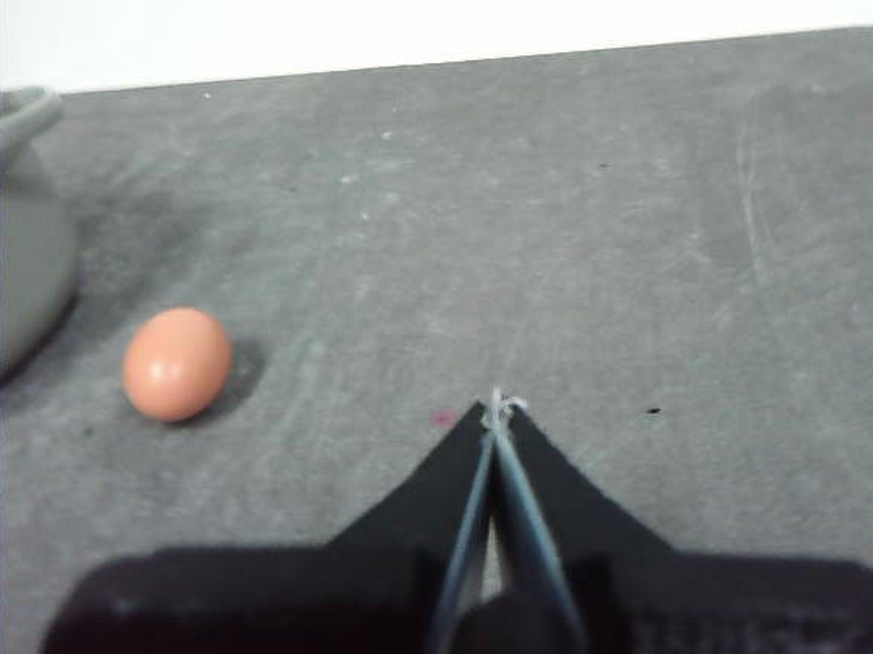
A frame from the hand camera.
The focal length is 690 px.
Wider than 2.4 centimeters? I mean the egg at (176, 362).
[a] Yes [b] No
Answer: [a] Yes
